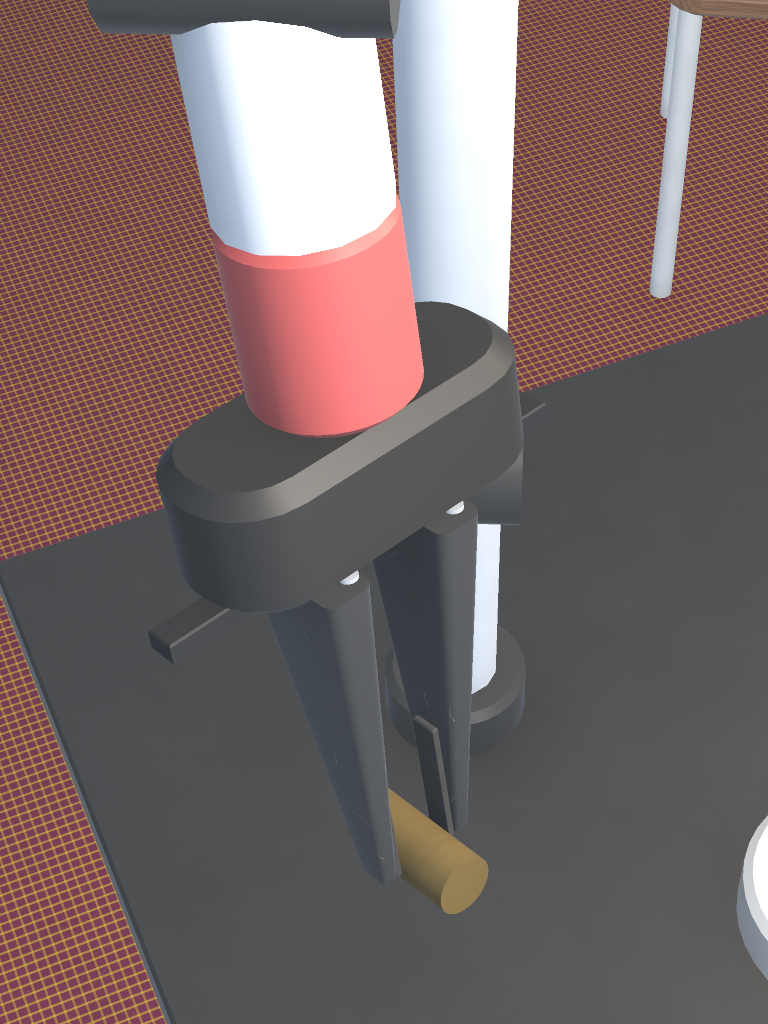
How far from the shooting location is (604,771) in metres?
0.986

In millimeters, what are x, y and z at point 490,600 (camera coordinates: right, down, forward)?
(50, 42, 932)

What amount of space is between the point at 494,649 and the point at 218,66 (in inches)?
23.78

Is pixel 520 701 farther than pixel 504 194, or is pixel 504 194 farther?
pixel 520 701

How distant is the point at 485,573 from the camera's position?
35.95 inches

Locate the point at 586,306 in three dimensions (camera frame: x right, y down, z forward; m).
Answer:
(0.262, -0.266, 2.562)

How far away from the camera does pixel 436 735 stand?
0.537m

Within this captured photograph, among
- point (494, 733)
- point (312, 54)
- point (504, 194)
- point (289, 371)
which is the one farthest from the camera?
point (494, 733)

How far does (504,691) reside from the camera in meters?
0.977

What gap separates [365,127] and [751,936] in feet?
1.941

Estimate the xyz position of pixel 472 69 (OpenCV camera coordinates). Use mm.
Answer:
(29, -143, 639)

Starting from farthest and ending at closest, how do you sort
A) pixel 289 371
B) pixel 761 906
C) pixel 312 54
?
1. pixel 761 906
2. pixel 289 371
3. pixel 312 54

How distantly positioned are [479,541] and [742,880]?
0.651 ft

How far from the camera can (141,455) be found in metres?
2.403

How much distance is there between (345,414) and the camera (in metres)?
0.441

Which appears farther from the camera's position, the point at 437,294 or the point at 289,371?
the point at 437,294

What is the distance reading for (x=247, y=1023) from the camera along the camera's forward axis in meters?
0.899

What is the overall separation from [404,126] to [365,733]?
0.839 ft

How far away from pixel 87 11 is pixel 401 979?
2.380 meters

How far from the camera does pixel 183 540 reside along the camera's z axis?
450 millimetres

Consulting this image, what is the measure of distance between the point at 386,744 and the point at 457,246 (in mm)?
356

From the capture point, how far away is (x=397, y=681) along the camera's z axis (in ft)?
3.223

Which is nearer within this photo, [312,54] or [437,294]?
[312,54]
